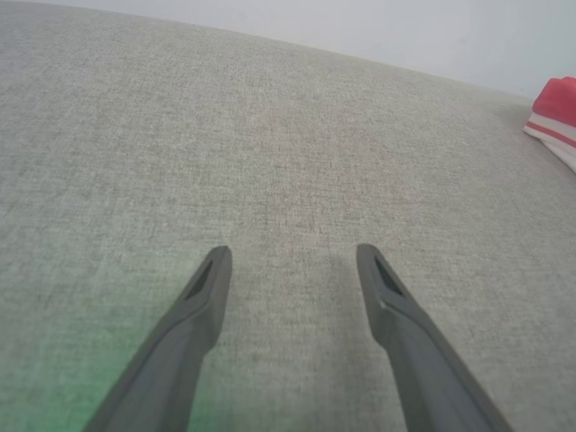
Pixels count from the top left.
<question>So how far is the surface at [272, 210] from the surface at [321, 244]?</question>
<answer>2.4 centimetres</answer>
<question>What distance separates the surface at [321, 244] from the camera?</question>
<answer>12.3 centimetres</answer>
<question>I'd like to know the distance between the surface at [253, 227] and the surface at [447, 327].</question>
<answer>7.9 centimetres</answer>
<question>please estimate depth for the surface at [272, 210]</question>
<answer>13.0 centimetres</answer>
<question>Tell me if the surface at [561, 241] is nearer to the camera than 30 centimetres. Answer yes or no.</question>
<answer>yes</answer>
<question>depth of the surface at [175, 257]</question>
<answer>11.0 centimetres</answer>
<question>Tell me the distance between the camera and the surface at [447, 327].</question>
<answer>11.1 centimetres</answer>
